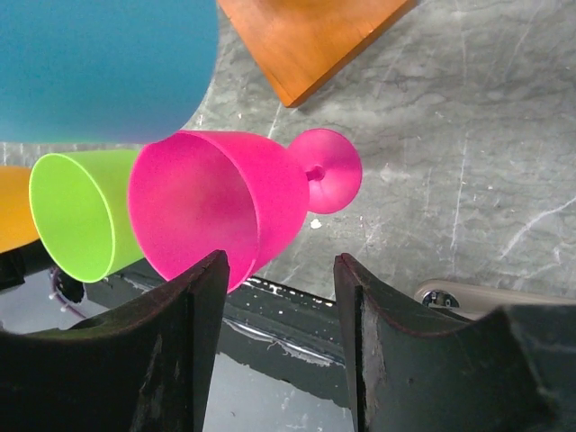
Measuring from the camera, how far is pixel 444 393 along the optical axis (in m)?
0.048

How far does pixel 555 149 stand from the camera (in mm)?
231

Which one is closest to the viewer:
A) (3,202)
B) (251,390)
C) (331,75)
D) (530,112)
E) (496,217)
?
(530,112)

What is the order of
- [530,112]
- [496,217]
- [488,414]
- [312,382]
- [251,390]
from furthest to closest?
[251,390], [312,382], [496,217], [530,112], [488,414]

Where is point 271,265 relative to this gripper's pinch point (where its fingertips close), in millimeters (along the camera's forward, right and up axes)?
(212, -21, -37)

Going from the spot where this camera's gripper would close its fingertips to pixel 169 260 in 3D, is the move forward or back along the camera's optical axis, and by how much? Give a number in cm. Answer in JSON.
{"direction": "forward", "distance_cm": 4.6}

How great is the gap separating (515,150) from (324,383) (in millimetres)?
278

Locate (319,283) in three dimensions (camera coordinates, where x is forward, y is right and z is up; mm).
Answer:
(341, 23, -68)

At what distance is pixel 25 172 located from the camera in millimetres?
331

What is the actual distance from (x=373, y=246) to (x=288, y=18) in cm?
19.6

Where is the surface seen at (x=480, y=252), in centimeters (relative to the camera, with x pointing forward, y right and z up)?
(26.8, 14.1, -3.0)

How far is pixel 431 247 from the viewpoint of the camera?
28.4 cm

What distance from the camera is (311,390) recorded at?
0.373 metres

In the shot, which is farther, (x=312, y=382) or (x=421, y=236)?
(x=312, y=382)

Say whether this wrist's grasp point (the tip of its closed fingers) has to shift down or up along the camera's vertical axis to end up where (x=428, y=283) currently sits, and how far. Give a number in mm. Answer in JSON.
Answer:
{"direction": "down", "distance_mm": 40}

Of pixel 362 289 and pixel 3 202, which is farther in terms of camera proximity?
pixel 3 202

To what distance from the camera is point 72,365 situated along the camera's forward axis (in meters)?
0.048

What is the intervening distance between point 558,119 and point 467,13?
0.301ft

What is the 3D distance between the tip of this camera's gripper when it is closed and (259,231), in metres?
0.015

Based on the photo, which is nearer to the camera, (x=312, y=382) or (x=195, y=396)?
(x=195, y=396)

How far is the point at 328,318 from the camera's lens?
34.2 centimetres

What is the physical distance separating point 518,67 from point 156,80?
229 mm

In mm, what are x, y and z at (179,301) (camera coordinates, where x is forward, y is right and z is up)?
(90, -29, -22)

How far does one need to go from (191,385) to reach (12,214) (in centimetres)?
31.4

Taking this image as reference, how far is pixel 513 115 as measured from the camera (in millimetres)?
237

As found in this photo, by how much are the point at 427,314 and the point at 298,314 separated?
291 mm

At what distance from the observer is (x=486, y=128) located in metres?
0.246
